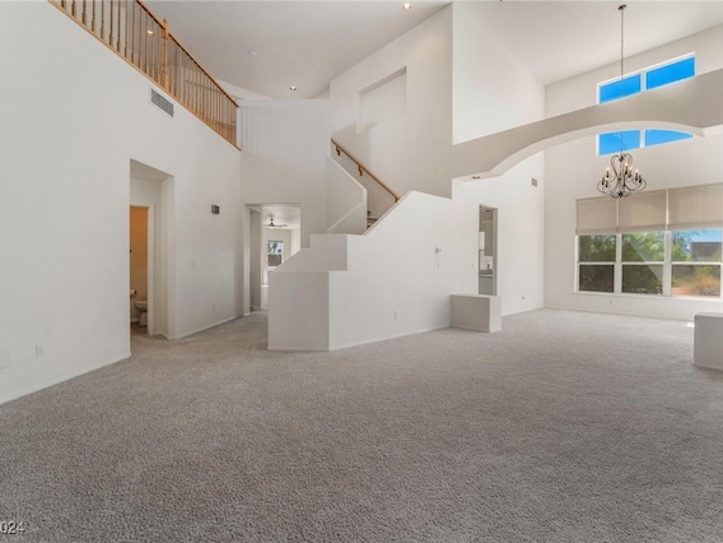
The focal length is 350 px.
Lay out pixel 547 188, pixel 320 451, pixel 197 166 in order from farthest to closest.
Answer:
pixel 547 188 > pixel 197 166 > pixel 320 451

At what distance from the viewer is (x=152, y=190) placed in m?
5.82

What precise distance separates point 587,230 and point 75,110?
10337mm

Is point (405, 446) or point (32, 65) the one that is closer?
point (405, 446)

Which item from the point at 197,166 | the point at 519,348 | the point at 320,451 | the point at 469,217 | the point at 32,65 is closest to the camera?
the point at 320,451

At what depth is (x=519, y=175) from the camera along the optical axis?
887 cm

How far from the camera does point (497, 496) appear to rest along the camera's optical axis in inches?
72.0

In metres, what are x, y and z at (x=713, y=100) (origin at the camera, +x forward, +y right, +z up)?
(4.39, 4.35, 2.12)

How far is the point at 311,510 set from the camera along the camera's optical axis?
5.63ft

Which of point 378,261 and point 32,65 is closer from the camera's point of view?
point 32,65

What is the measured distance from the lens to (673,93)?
186 inches

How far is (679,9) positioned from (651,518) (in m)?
8.97

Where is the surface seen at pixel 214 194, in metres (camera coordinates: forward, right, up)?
(6.80, -2.84, 1.49)

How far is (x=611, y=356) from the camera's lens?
471cm

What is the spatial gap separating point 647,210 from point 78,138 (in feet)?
35.0

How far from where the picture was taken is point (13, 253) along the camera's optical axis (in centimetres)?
310

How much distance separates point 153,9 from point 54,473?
8249mm

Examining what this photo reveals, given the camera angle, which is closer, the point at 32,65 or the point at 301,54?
the point at 32,65

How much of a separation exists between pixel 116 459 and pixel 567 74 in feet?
37.8

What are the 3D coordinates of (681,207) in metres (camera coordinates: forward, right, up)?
(7.74, 6.99, 1.40)

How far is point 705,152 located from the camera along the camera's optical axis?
741cm

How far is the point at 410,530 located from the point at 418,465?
52 cm

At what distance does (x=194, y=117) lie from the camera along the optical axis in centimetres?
598
